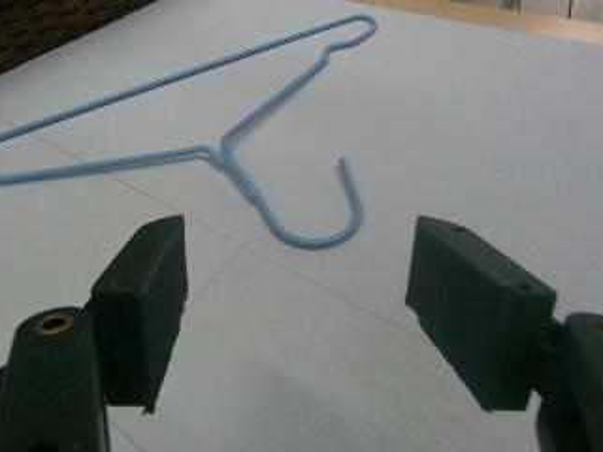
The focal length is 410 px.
I'd like the distance from the camera to the surface at x=549, y=260. (Unit: centimetres) Return JSON.
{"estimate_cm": 19.4}
What is the depth separation between the surface at x=187, y=349 and the surface at x=564, y=72, the farther of the two? (Unit: centimetres) Return JSON.
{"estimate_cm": 14.3}
In this picture, how far from the camera is the surface at x=355, y=430? (Unit: centimetres) Return JSON.
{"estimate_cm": 14.3}
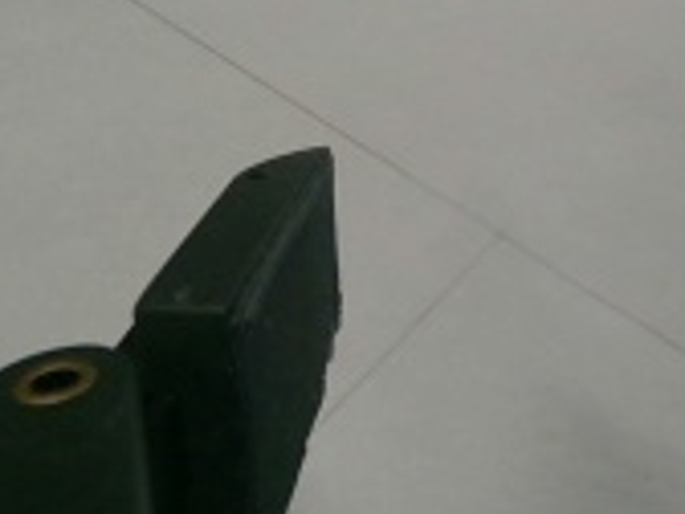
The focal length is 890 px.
I'd like the distance from the camera to the surface at x=413, y=295. (Unit: centimetres) Return JSON.
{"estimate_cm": 17.8}
What is the depth separation between the surface at x=26, y=324 and the surface at x=75, y=42, the farther of the two? (Unit: centimetres) Return JSON.
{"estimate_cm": 5.2}
In this picture, how far from the camera is the surface at x=581, y=340? (Unit: centimetres) Return JSON.
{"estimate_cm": 16.1}
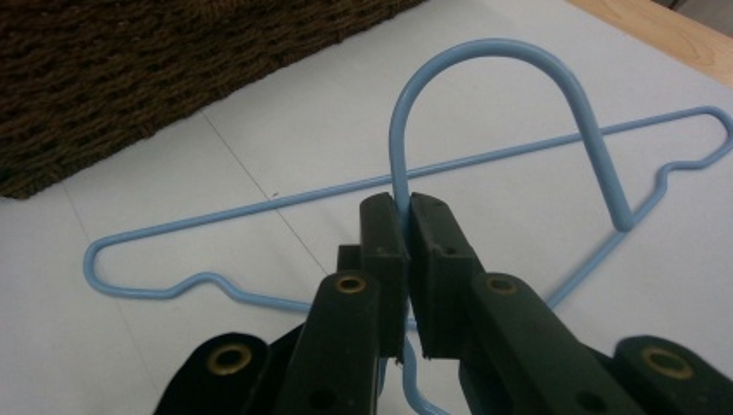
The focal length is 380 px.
I'd like the distance from the camera to the surface at x=474, y=135. (Unit: centimetres) Return JSON.
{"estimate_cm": 24.1}
What is the depth separation between the surface at x=40, y=125 and the surface at x=619, y=35, the farther of the two? (Unit: centimetres) Return JSON.
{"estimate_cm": 9.4}
In this picture, how far from the camera is the surface at x=165, y=116? (Unit: centimetres) Return JSON.
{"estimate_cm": 23.5}
